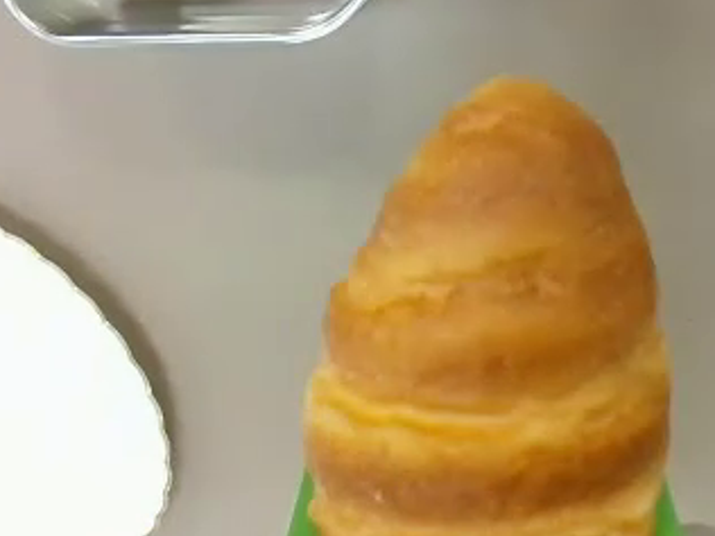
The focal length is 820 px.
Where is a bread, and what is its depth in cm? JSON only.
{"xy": [489, 385], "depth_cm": 10.0}
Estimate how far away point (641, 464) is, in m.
0.106
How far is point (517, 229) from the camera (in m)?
0.100
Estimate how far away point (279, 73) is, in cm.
29.0
